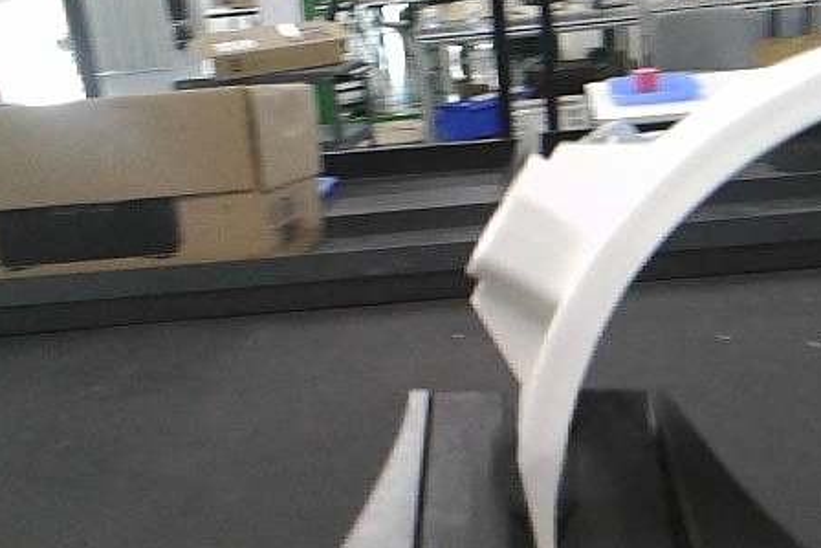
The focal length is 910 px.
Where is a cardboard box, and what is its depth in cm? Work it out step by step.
Location: (129, 182)
Endpoints: (126, 97), (139, 265)
Size in pixels = √((139 - 126)² + (265 - 97)²) = 169 px
Real size ≈ 20.7 cm
Depth = focal length · real size / size in pixels = 910 · 20.7 / 169 = 111.5 cm
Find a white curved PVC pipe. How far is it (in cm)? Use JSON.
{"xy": [585, 213], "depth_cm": 9.8}
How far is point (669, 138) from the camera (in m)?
0.096
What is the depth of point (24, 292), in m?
1.112
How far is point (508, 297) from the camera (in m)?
0.105
